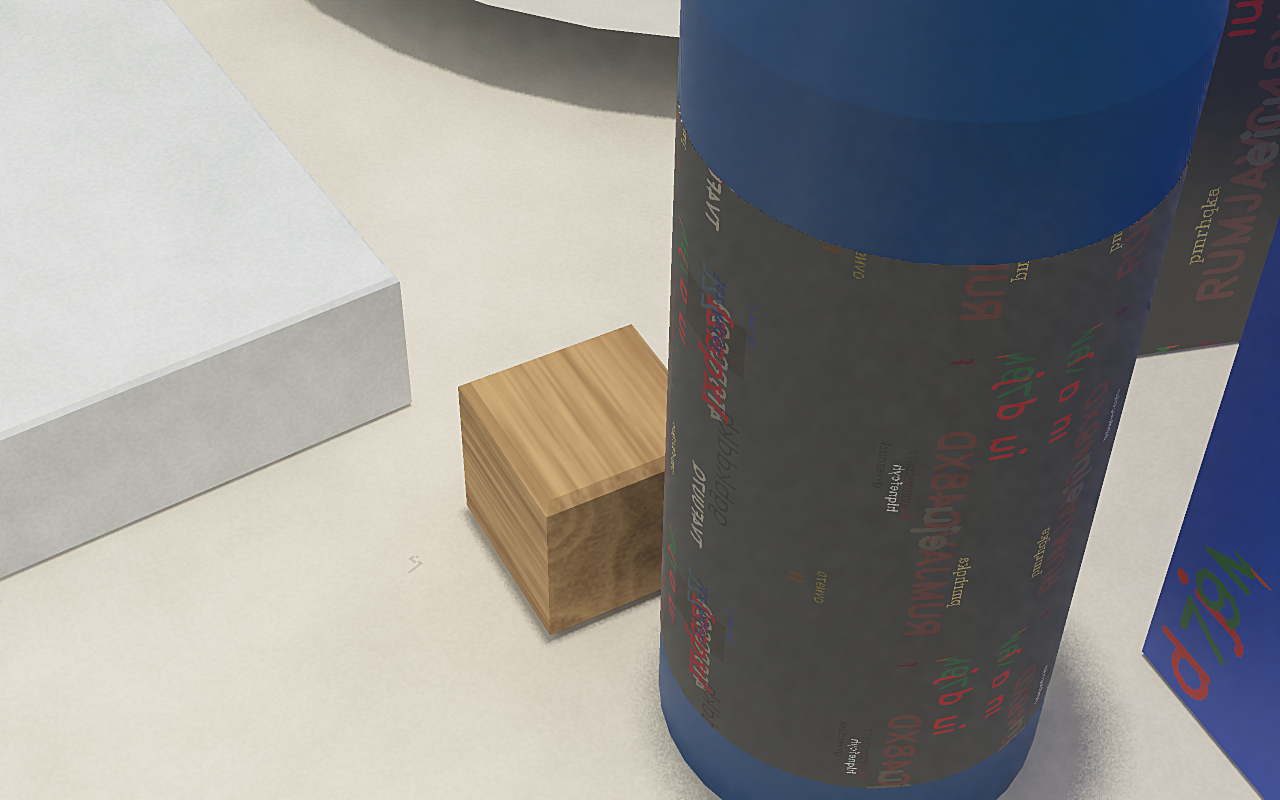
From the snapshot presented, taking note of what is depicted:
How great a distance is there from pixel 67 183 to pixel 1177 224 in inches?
7.29

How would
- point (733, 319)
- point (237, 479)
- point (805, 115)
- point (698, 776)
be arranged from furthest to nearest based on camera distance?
point (237, 479) > point (698, 776) > point (733, 319) > point (805, 115)

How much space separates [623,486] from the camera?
281mm

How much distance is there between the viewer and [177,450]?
1.010 ft

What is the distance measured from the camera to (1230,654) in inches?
10.81

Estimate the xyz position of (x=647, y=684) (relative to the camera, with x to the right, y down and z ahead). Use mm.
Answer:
(1, 43, 292)

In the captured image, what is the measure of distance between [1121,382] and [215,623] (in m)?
0.146

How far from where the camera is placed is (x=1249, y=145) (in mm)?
312

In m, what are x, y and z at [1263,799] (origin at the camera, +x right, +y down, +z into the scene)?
(0.089, 0.057, 0.279)

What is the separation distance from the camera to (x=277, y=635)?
0.297 meters

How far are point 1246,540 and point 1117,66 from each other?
0.100 metres

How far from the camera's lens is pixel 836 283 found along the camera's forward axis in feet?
0.660

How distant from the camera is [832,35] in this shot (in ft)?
0.604

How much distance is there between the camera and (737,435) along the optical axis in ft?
0.742

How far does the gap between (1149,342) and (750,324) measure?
14.9 centimetres

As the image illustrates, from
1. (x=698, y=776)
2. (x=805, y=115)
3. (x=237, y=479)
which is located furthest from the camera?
(x=237, y=479)

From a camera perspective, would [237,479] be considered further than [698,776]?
Yes

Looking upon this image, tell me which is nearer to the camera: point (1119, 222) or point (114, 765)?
point (1119, 222)

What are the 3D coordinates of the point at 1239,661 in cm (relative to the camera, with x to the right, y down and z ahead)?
(8.4, 3.7, 27.3)

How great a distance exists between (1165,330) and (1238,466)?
84 millimetres

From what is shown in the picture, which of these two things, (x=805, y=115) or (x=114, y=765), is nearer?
(x=805, y=115)

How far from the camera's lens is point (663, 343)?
1.129ft
